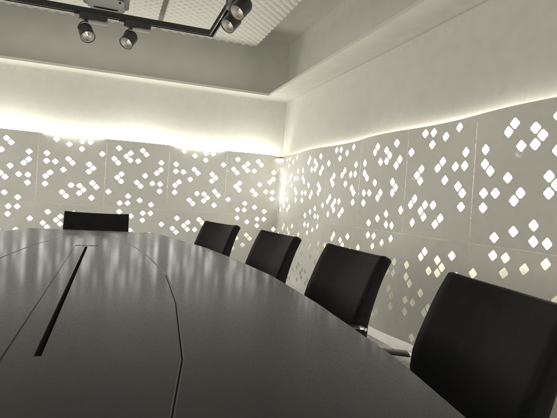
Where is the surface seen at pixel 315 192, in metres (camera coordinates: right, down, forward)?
(0.33, -0.14, 4.33)

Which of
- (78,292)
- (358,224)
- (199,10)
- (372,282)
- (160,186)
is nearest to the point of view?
(78,292)

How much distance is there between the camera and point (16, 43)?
14.8 feet

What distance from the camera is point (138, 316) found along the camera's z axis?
3.14 ft

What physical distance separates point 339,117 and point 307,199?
0.84 meters

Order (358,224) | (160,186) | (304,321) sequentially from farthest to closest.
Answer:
(160,186), (358,224), (304,321)

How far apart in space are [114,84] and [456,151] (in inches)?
139

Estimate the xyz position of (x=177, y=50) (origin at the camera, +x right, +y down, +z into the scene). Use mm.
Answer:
(-1049, -1640, 4989)

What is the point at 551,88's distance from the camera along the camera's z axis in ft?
6.94

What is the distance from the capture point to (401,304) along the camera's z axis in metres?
2.98

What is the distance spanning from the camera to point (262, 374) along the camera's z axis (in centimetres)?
68

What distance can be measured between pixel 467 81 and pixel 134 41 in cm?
215

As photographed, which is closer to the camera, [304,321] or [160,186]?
[304,321]

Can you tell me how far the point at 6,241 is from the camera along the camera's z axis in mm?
2081

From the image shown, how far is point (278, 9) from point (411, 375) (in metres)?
3.78

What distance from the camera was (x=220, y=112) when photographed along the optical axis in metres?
5.16

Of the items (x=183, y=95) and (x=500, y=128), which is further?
(x=183, y=95)

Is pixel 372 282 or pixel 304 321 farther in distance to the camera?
pixel 372 282

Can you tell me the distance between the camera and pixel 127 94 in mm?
4844

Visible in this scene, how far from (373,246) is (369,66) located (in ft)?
4.49

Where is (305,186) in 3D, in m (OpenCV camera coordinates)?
(0.26, -0.21, 4.54)

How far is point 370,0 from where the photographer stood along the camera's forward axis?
3703 millimetres

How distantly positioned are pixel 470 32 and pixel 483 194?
900mm
